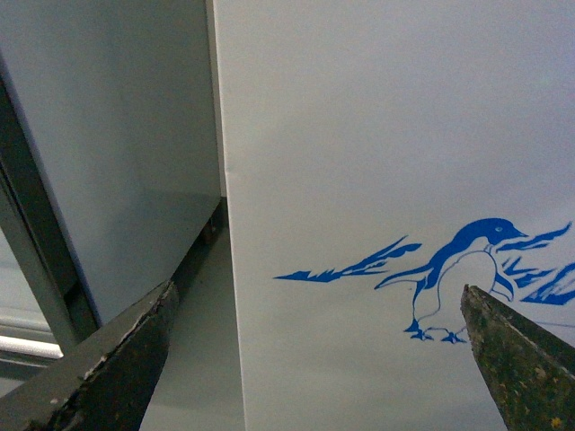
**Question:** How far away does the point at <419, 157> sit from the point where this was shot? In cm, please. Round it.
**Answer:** 22 cm

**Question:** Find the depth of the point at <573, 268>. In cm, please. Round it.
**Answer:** 24 cm

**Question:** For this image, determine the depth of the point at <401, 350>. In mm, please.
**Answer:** 302 mm

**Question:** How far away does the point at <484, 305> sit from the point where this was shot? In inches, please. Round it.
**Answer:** 4 in

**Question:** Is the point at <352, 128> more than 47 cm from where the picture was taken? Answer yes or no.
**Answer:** no

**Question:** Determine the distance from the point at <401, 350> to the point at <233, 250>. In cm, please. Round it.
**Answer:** 17 cm

